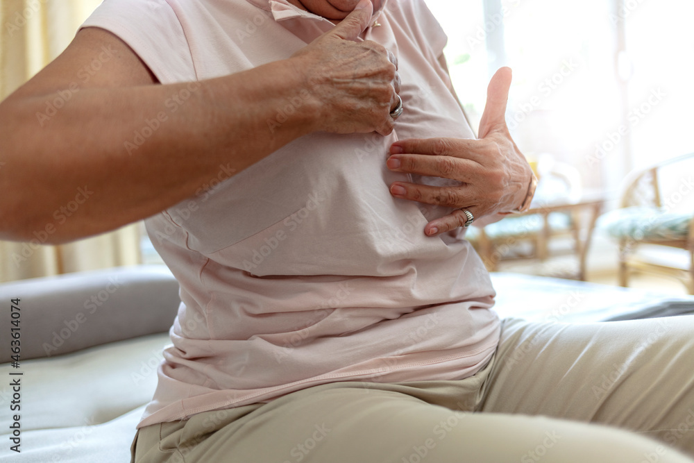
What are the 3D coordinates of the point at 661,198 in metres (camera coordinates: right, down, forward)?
(1.83, -0.19, 3.05)

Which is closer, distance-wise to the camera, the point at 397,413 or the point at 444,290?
the point at 397,413

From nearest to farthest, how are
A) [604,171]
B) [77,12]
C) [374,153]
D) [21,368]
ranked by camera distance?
[374,153] → [21,368] → [77,12] → [604,171]

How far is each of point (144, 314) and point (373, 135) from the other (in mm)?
1024

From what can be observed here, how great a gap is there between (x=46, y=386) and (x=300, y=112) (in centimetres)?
93

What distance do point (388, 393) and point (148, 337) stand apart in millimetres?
1084

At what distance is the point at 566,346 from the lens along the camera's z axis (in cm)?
71

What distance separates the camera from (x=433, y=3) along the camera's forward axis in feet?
12.9

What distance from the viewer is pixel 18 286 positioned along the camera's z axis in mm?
1377

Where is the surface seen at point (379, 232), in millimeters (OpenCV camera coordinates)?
(40, 1, 647)

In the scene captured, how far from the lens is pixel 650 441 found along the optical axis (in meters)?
0.40

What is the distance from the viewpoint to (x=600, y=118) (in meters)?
4.27

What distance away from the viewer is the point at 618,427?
2.09ft

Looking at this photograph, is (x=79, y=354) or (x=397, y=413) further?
(x=79, y=354)

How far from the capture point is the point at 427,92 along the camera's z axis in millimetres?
819

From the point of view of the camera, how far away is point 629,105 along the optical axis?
421cm

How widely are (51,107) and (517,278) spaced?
1.42 m

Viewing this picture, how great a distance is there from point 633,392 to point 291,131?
51 centimetres

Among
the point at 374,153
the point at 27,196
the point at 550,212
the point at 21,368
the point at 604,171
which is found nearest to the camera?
the point at 27,196

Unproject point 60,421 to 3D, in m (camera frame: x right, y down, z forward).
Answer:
(-0.52, 0.35, 0.96)

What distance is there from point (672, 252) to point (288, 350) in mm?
3265

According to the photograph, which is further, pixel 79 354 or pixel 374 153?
pixel 79 354

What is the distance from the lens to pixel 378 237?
0.64m
